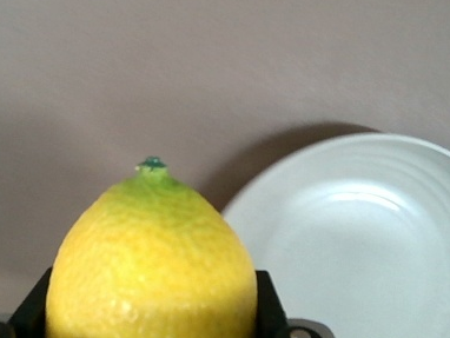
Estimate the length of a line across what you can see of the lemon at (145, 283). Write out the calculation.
Real size ~ 5.4 cm
Edge pixels: (50, 283), (255, 283)
Size in the image = 255 - 50 = 205 px
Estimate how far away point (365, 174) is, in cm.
24.4
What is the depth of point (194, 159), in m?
0.244
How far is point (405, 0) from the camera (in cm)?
24.8
